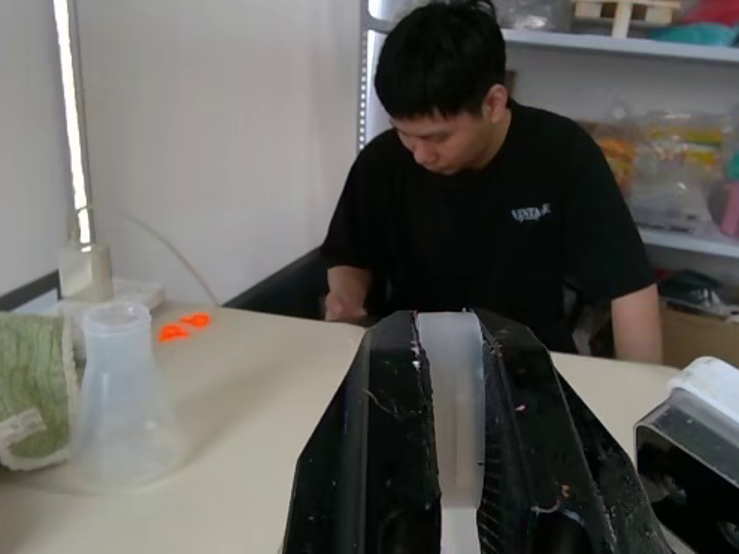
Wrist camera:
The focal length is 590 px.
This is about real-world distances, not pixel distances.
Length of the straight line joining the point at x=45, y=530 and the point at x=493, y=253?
Around 0.752m.
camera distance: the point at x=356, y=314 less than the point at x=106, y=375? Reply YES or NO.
NO.
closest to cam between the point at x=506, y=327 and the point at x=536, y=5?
The point at x=506, y=327 is closer to the camera.
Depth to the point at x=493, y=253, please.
Around 0.979m.
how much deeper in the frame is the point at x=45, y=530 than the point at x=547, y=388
The point at x=45, y=530 is 0.325m farther back.
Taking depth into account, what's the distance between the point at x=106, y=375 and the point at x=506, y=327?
~0.418m
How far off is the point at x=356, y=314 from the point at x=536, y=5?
0.954m or so.
